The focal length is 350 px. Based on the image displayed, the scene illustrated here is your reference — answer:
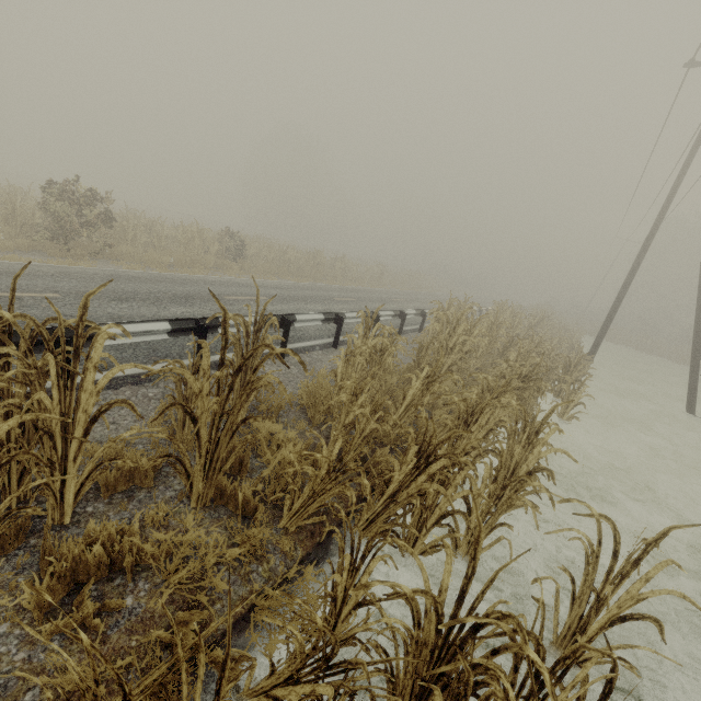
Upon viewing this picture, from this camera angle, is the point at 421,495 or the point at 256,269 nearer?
the point at 421,495

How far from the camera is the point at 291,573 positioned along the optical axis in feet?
9.43

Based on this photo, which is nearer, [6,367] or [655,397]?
[6,367]

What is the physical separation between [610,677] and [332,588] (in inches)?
70.9

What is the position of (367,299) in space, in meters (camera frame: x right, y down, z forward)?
(0.87, -2.61, 17.97)

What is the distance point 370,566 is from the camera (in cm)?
252

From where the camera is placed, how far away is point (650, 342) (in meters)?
33.4

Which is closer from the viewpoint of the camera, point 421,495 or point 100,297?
point 421,495

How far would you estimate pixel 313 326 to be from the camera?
10219 millimetres

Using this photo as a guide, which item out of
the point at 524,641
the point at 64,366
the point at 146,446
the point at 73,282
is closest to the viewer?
the point at 524,641

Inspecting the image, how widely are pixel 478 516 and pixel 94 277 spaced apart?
10926 mm

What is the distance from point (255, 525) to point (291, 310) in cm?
872

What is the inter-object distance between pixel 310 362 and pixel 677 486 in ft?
28.7

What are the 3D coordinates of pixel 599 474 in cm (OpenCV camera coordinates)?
(529, 264, 745)

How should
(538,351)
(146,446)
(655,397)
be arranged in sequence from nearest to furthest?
(146,446)
(538,351)
(655,397)

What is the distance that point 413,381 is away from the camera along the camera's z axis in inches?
197

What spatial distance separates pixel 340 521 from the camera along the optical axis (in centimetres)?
393

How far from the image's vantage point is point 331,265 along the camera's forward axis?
26.8 metres

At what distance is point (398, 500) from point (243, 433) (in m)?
2.28

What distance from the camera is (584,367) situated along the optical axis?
13.5 meters

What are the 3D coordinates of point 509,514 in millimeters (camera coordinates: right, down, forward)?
(2421, 2487, 5324)
